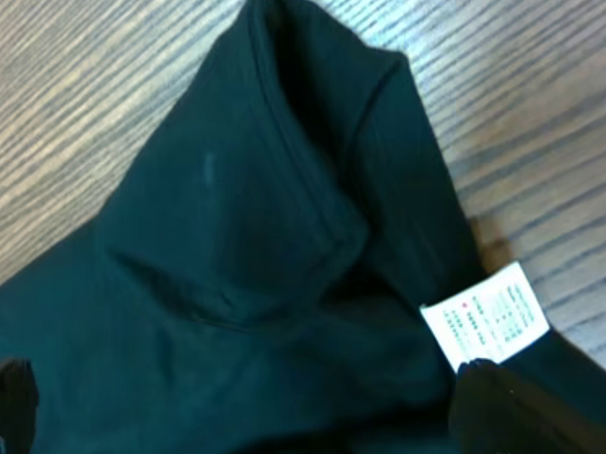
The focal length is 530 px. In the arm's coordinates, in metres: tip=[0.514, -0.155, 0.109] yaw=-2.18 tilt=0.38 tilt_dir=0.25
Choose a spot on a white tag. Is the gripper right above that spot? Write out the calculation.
White tag: at (489, 319)
Spot straight below the gripper: (324, 241)
Error right in the image ≈ 0.056 m
Error up in the image ≈ -0.023 m
Image right, in the arm's axes = (cos(yaw), sin(yaw)) = (cos(-2.18), sin(-2.18)) = (-0.572, -0.820)
Image up, in the arm's axes = (-sin(yaw), cos(yaw)) = (0.820, -0.572)
Move = error right × image right + error up × image up = 0.056 × (-0.572, -0.820) + (-0.023) × (0.820, -0.572) = (-0.051, -0.033) m
Goal = tip + move = (0.514, -0.155) + (-0.051, -0.033) = (0.463, -0.188) m
Distance to move = √((-0.051)² + (-0.033)²) = 0.061 m
Lined up (within 0.02 m)? 0.061 ≥ 0.02, so no
